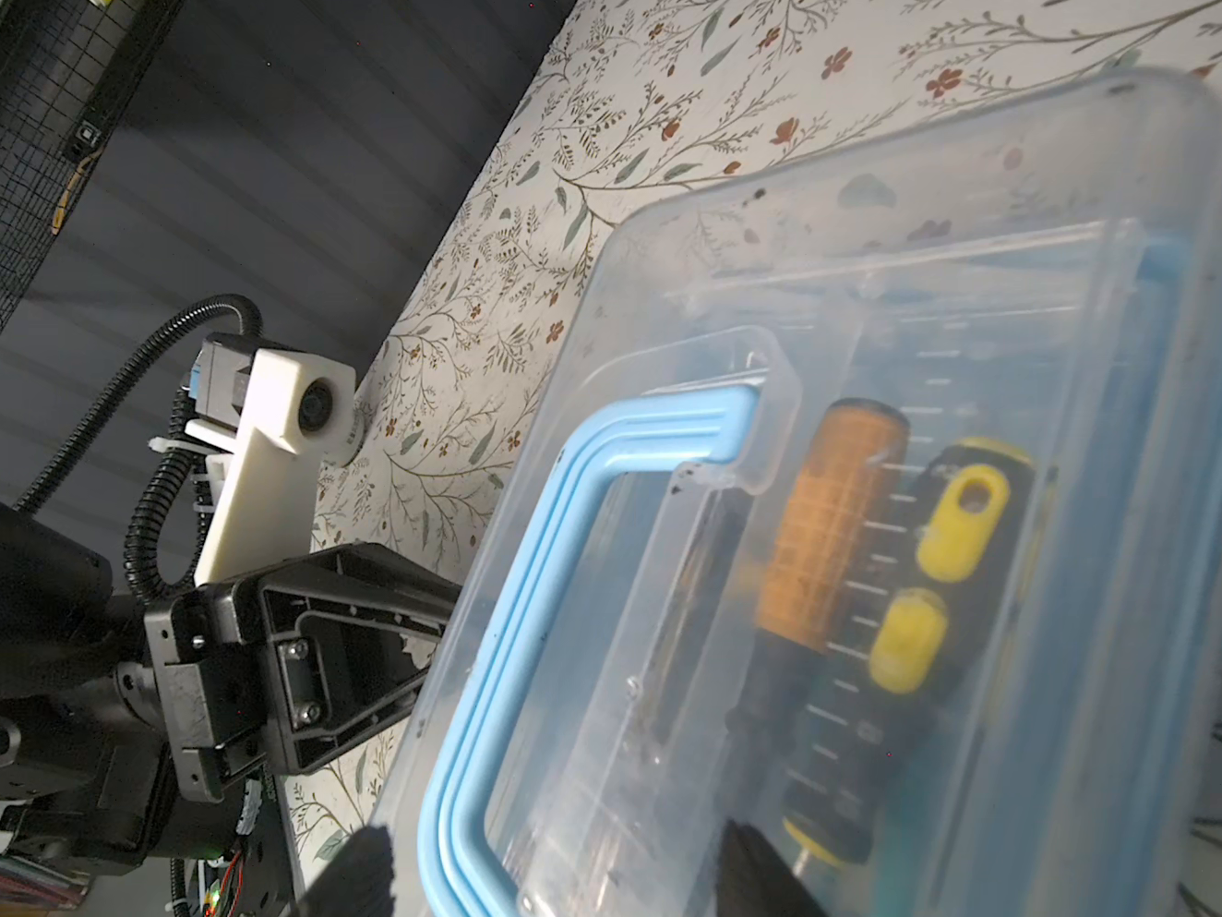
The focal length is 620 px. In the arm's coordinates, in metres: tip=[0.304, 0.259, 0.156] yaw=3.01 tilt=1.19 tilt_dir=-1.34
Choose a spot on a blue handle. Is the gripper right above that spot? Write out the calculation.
Blue handle: pixel (648, 433)
Where the gripper would land: (878, 897)
Offset right in the image ≈ -0.002 m
Offset up in the image ≈ 0.108 m
Image right, in the arm's axes = (cos(yaw), sin(yaw)) = (cos(3.01), sin(3.01)) = (-0.991, 0.131)
Image up, in the arm's axes = (-sin(yaw), cos(yaw)) = (-0.131, -0.991)
Move = offset right × image right + offset up × image up = -0.002 × (-0.991, 0.131) + 0.108 × (-0.131, -0.991) = (-0.012, -0.107) m
Goal = tip + move = (0.304, 0.259) + (-0.012, -0.107) = (0.292, 0.152) m
Length of the move = √((-0.012)² + (-0.107)²) = 0.108 m
Lined up (within 0.02 m)? 0.108 ≥ 0.02, so no
